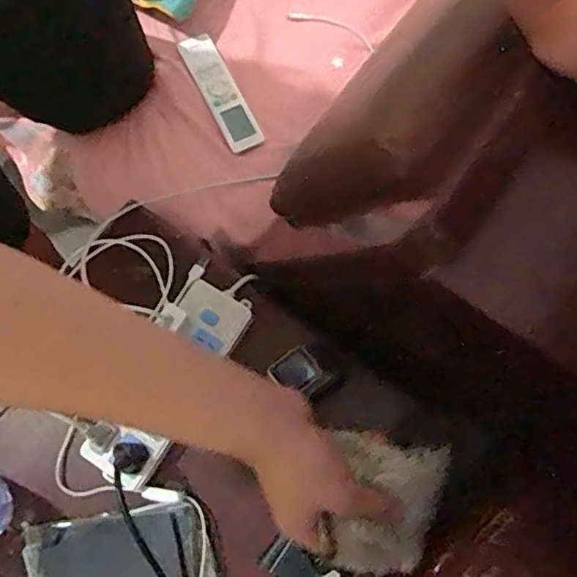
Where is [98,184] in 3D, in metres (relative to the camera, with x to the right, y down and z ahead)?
(-0.260, -0.142, 0.798)

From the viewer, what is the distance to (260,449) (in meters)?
0.366

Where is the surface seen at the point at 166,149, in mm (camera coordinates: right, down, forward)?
(-166, -189, 792)

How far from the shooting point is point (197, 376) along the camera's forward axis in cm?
36.6

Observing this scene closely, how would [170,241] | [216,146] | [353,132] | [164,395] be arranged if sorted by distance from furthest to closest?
[216,146], [170,241], [353,132], [164,395]

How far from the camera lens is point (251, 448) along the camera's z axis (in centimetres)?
36.4

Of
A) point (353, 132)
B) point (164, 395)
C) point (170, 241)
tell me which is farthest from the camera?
point (170, 241)

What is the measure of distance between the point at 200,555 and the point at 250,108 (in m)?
0.578

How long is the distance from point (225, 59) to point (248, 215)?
258 mm

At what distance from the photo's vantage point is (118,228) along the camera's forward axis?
658 mm

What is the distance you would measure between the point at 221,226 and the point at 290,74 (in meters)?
0.255

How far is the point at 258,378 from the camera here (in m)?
0.392

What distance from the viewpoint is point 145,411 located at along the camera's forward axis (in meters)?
0.348

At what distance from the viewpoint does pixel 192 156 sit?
781 millimetres

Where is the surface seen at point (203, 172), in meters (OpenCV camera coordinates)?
(-0.112, -0.153, 0.768)

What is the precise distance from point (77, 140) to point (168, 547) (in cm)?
53.8

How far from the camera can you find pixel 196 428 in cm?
35.5

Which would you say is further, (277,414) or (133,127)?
(133,127)

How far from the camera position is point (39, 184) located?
846mm

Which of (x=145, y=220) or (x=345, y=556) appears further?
(x=145, y=220)

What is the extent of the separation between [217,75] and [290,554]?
615 millimetres

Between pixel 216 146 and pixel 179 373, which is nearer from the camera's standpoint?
pixel 179 373

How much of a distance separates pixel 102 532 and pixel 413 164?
0.466m
